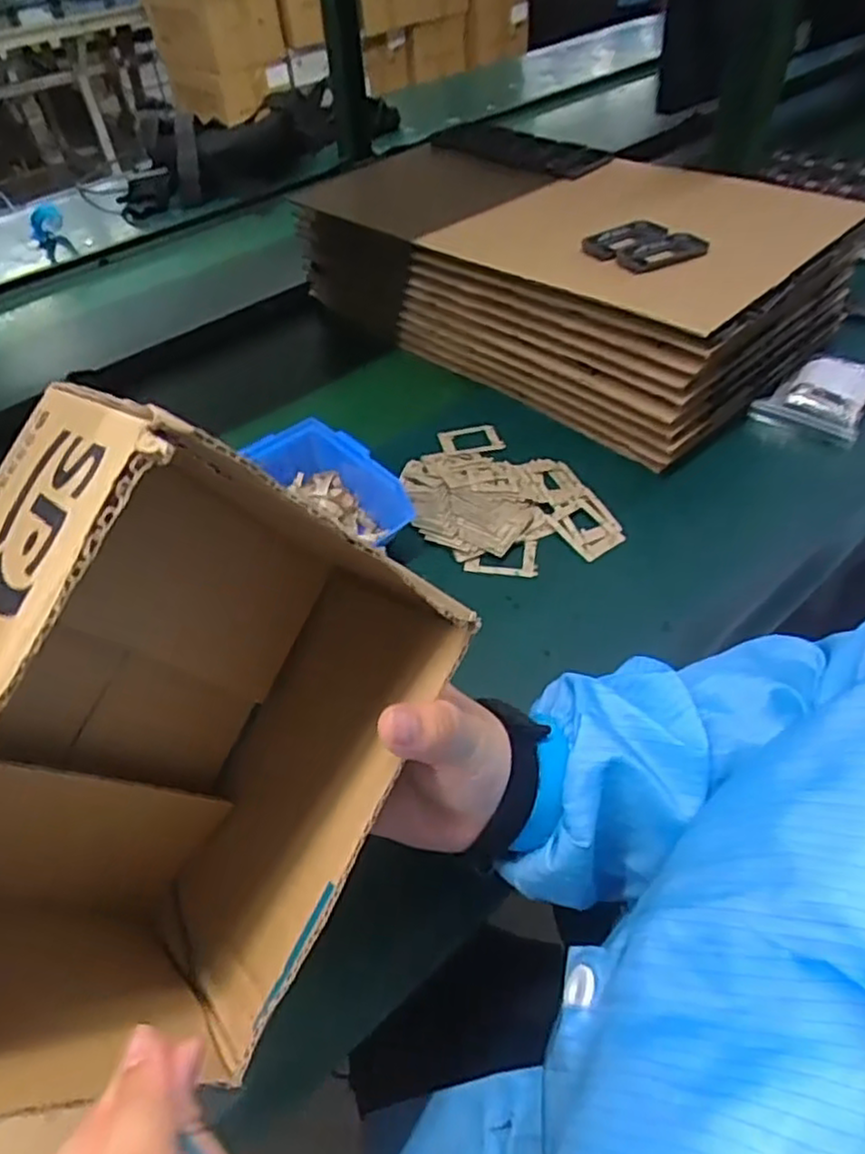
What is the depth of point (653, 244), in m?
0.61
